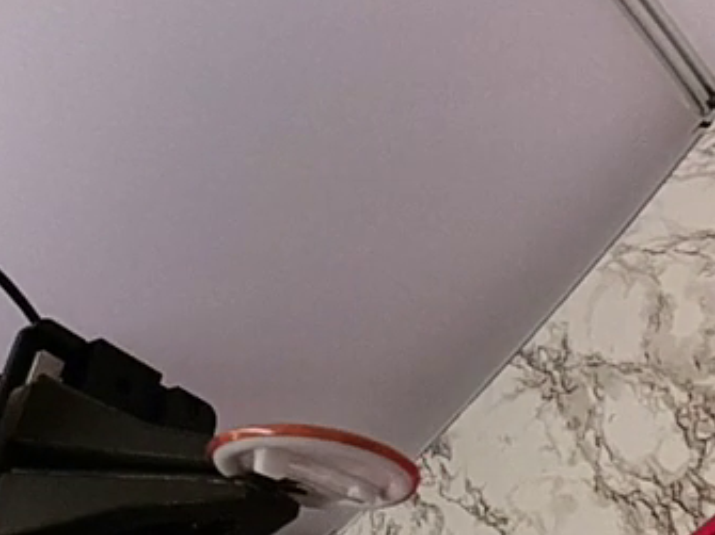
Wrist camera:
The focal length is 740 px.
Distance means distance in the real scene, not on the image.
The distance of pixel x=178, y=35 from pixel x=148, y=109 is about 7.5 cm.
Pixel x=148, y=109 appears at a camera distance of 65.7 cm.
Pixel x=690, y=184 sits 65.9 cm from the camera.
Looking at pixel x=366, y=7 and pixel x=506, y=472, what sits nearer the lens is pixel x=506, y=472.
Between pixel x=498, y=429 and pixel x=498, y=235, the object deeper in the scene is pixel x=498, y=235.
From the lens, pixel x=178, y=35 is about 64.9 cm away.
